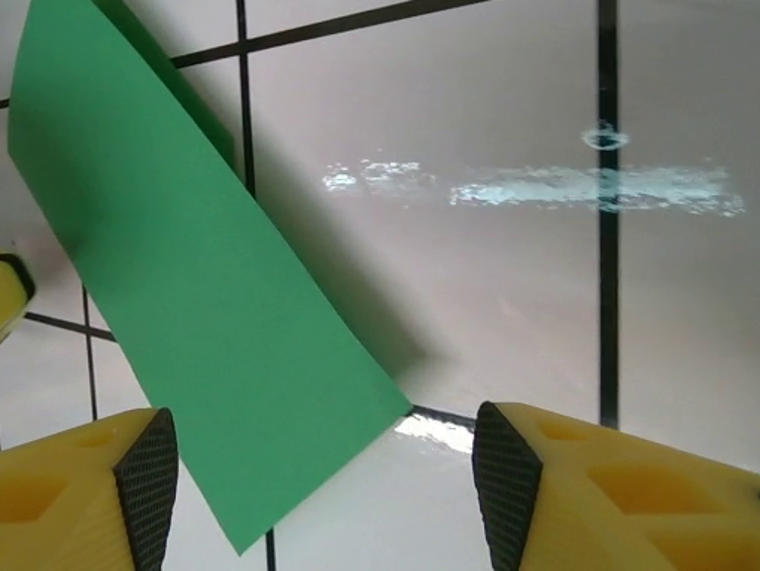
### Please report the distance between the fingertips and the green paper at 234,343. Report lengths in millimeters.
About 90 mm from the green paper at 234,343.

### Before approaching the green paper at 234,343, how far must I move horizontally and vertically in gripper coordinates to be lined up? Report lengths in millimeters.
Move 26 mm to the left and 41 mm down.

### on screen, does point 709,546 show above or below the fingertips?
In the picture, point 709,546 is below the fingertips.

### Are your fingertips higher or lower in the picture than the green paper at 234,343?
In the picture, the fingertips appear lower than the green paper at 234,343.

